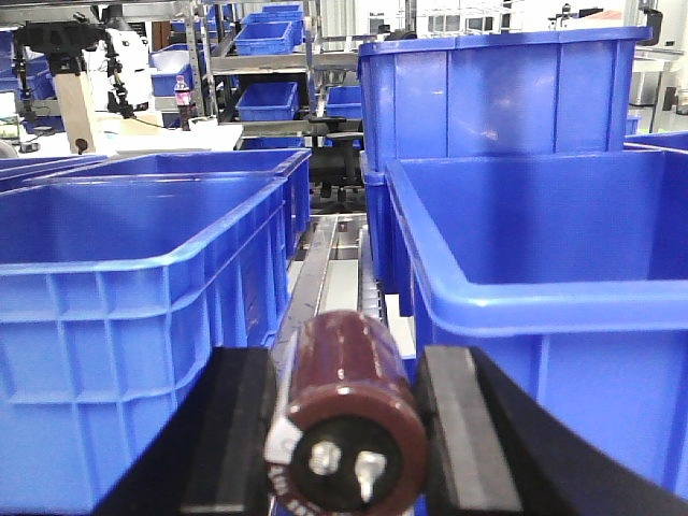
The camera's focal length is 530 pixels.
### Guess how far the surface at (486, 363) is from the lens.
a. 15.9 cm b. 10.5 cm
b.

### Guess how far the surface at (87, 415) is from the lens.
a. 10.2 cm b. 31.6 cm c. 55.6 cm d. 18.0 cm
b.

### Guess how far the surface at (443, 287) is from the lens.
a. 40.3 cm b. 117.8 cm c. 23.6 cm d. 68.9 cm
c.

